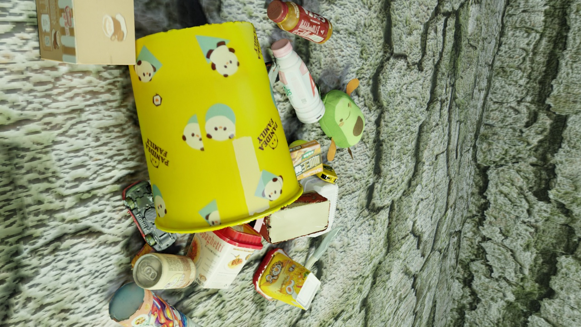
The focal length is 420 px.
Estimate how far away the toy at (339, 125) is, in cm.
106.6
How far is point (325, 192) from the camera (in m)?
1.06
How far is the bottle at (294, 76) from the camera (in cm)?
90.0
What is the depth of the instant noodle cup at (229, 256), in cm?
79.9
